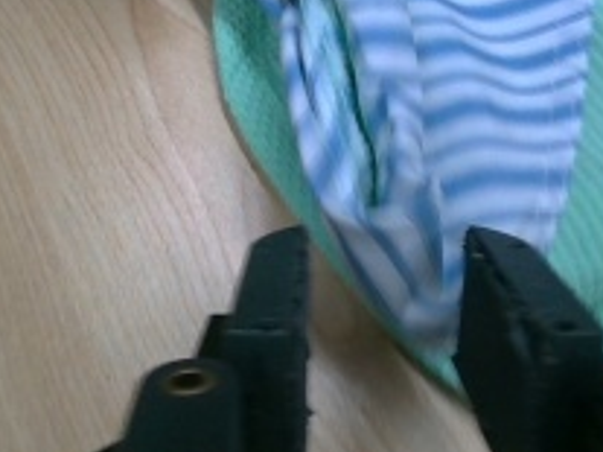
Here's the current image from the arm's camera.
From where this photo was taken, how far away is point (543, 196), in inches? Around 4.4 in.
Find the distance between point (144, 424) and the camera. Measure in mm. 61 mm.
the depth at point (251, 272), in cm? The camera is 8.6 cm from point (251, 272).
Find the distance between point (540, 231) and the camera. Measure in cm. Approximately 11.0 cm.
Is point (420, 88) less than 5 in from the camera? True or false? True.
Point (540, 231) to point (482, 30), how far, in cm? ~4.6 cm
